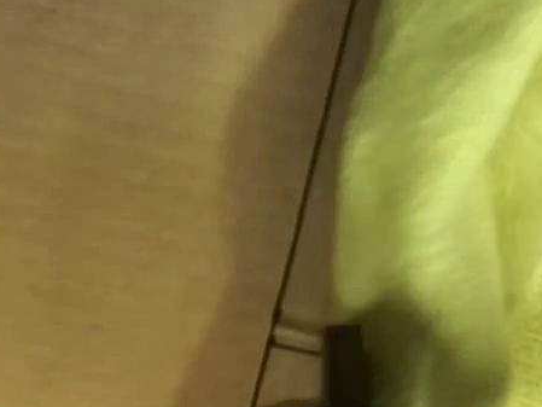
Question: Let me know the depth of the surface at (x=478, y=373). I need it in centimetres.
Answer: 17.9 cm

Question: Let me know the depth of the surface at (x=519, y=13). I need it in centimetres.
Answer: 17.2 cm

Question: Let me know the depth of the surface at (x=63, y=201). I need it in centimetres.
Answer: 21.7 cm

Question: Let me know the depth of the surface at (x=378, y=266). I need it in centimetres.
Answer: 17.7 cm

Question: Let me know the depth of the surface at (x=11, y=243). I need it in centimetres.
Answer: 22.2 cm

Question: Let me know the depth of the surface at (x=423, y=126). I need it in centimetres.
Answer: 17.3 cm

Question: Tell me how far into the scene the surface at (x=196, y=173) sits, measured from the camera. I need it in centimetres.
Answer: 21.2 cm

